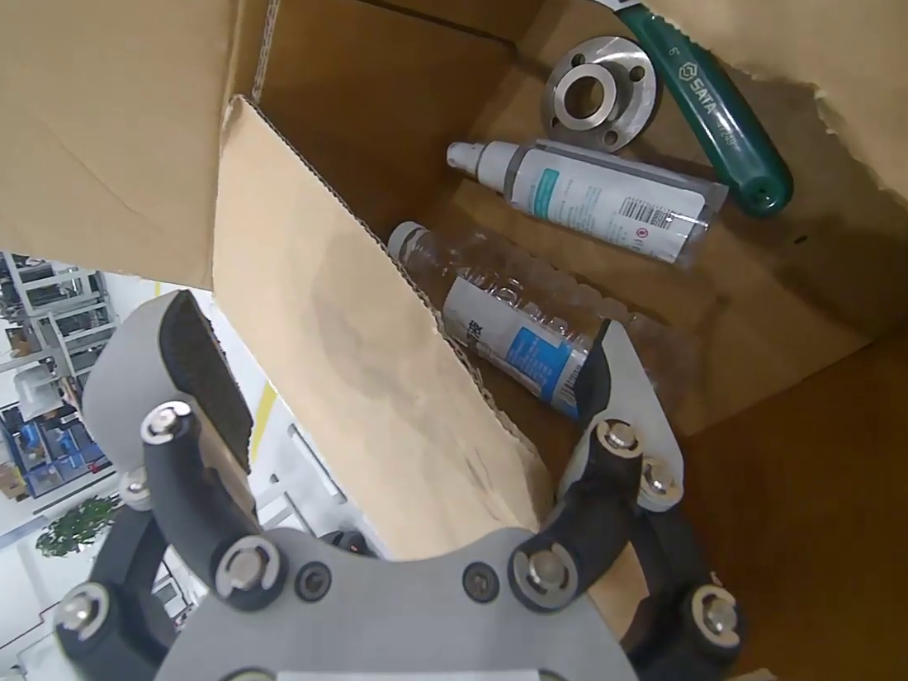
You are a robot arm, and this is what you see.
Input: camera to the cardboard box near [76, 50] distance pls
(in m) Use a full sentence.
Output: Measured from the camera, the cardboard box near [76, 50] is 0.129 m away.
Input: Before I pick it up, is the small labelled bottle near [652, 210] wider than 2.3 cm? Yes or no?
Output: Yes
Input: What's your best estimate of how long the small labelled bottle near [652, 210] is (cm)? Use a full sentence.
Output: The overall length of the small labelled bottle near [652, 210] works out to 13.5 cm.
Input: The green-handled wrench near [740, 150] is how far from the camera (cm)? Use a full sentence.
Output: The z-distance from the camera to the green-handled wrench near [740, 150] is 15.8 cm.
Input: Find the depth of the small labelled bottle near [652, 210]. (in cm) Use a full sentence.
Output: The camera is separated from the small labelled bottle near [652, 210] by 16.4 cm.
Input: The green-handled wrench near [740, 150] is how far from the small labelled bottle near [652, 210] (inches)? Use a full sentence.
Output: The small labelled bottle near [652, 210] and the green-handled wrench near [740, 150] sit about 1.8 in from each other.
